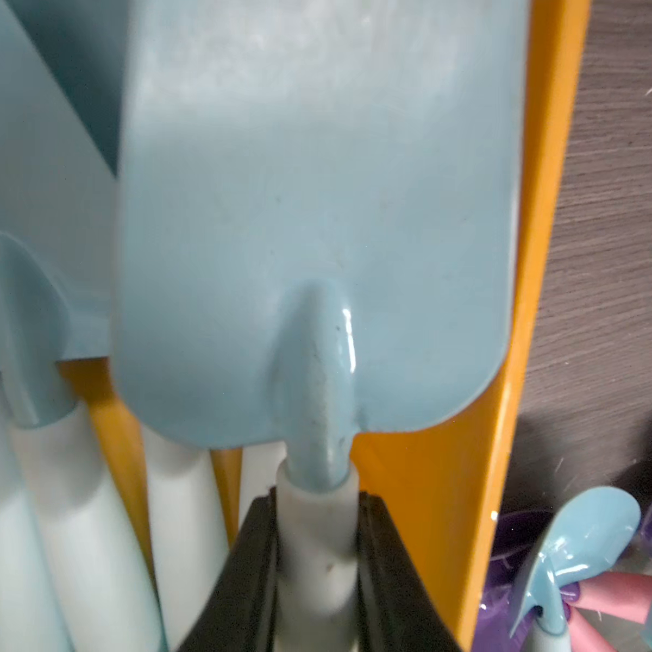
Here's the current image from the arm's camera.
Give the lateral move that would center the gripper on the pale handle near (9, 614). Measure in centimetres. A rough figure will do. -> left 8
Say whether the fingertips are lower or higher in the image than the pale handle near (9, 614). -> higher
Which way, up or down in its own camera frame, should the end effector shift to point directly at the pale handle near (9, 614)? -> down
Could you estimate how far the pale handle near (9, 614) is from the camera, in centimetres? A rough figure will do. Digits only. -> 9
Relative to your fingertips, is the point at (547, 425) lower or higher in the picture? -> higher
